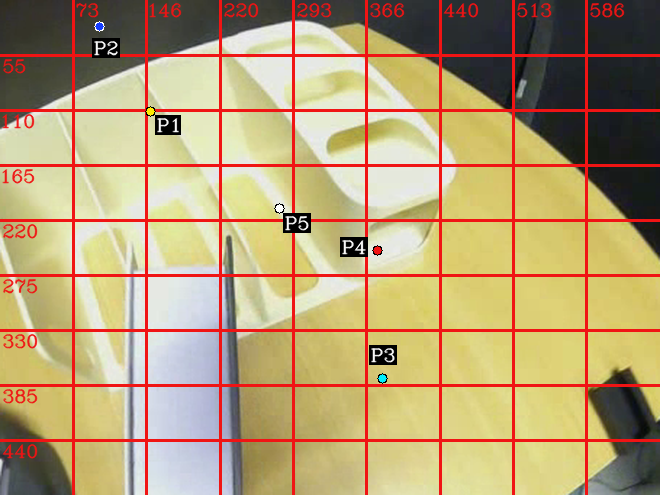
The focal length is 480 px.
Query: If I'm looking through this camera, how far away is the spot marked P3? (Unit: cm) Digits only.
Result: 37.4
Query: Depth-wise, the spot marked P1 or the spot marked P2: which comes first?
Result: spot marked P1
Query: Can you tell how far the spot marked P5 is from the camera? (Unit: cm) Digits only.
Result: 47.9
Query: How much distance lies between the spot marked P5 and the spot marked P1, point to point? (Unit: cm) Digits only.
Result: 16.7
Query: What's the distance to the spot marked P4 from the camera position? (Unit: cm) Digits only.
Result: 38.9
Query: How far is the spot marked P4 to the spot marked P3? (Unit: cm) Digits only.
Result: 11.7
